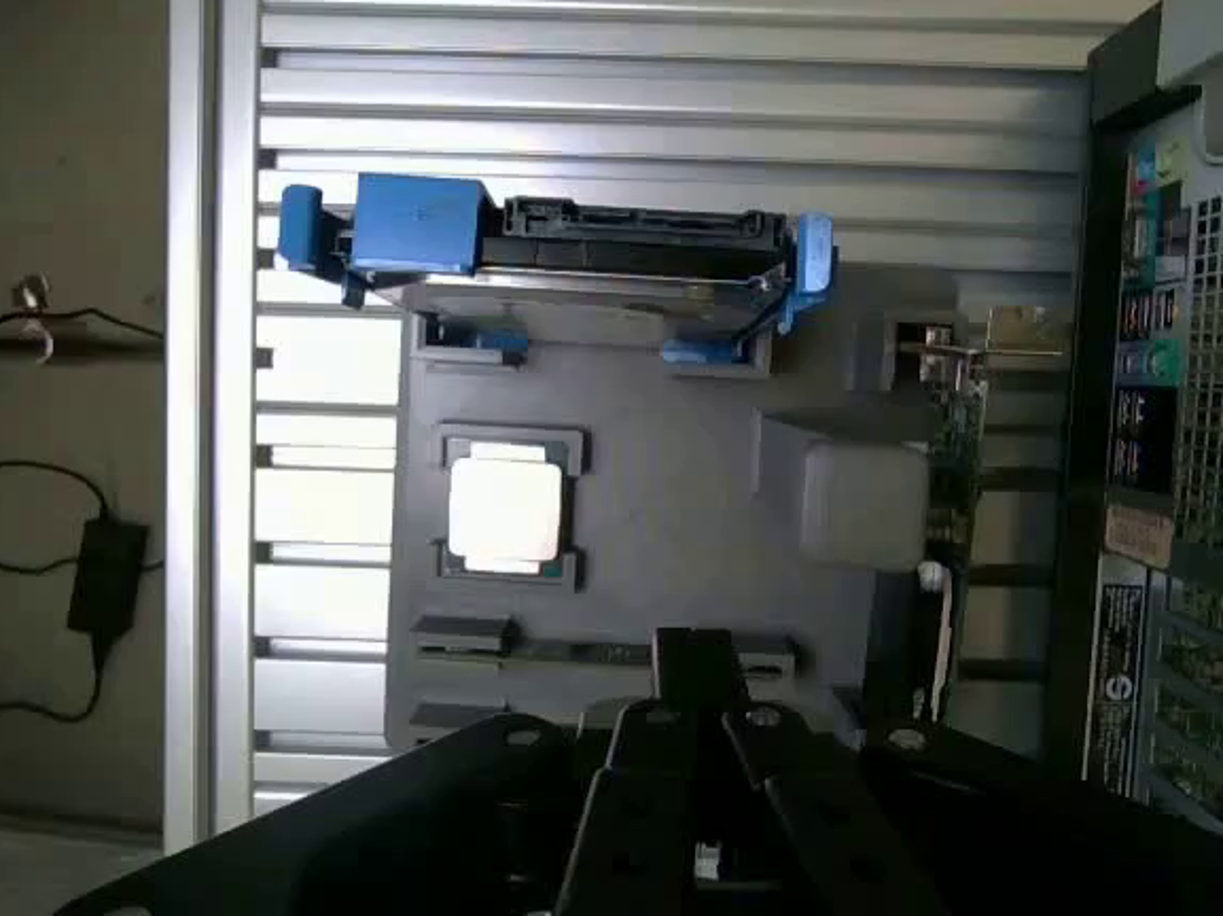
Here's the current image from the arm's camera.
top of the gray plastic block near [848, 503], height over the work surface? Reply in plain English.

The top of the gray plastic block near [848, 503] is 147 mm above the work surface.

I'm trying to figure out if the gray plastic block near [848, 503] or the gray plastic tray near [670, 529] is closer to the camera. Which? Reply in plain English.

Comparing the gray plastic block near [848, 503] with the gray plastic tray near [670, 529], the nearer to the camera is the gray plastic block.

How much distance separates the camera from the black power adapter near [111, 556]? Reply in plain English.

The depth of the black power adapter near [111, 556] is 1230 mm.

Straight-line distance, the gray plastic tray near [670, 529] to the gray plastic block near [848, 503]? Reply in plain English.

distance from the gray plastic tray near [670, 529] to the gray plastic block near [848, 503] is roughly 146 mm

